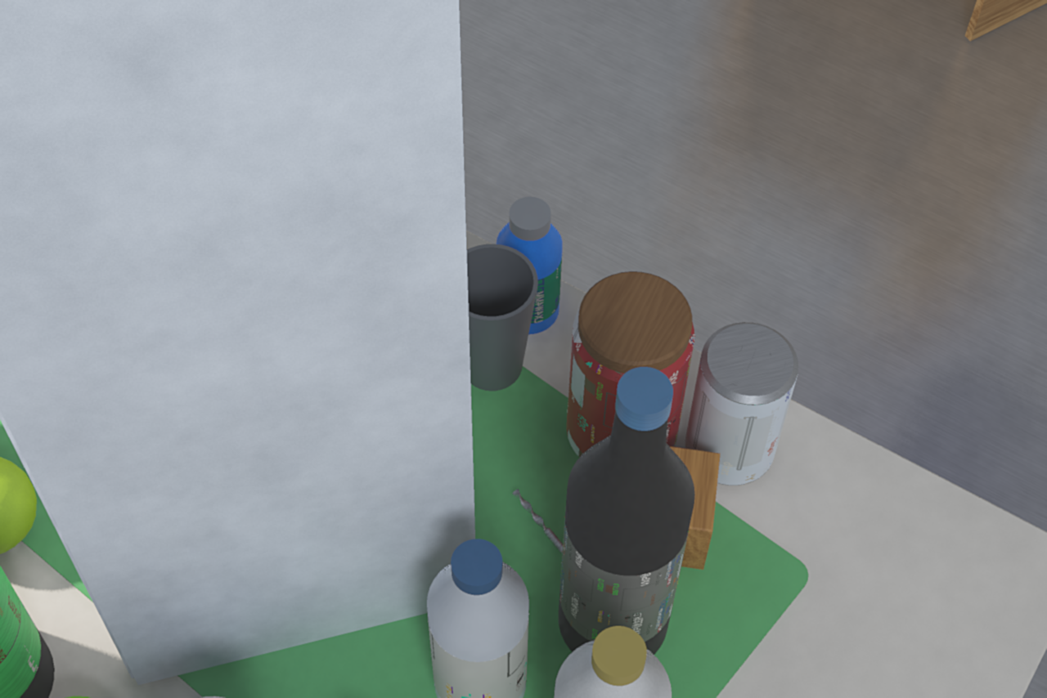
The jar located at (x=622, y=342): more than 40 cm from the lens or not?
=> Yes.
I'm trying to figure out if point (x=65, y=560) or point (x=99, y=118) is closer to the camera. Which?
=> Looks like point (x=99, y=118).
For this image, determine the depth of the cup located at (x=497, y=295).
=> 120.4 cm, roughly.
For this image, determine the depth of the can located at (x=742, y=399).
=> Approximately 108.8 cm.
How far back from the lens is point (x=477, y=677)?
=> Point (x=477, y=677) sits about 101.4 cm away.
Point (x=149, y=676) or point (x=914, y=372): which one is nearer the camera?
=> That would be point (x=149, y=676).
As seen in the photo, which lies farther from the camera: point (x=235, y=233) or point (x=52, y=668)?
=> Point (x=52, y=668) is the more distant one.
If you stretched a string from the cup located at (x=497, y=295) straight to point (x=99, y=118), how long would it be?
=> Roughly 57.6 cm in a straight line.
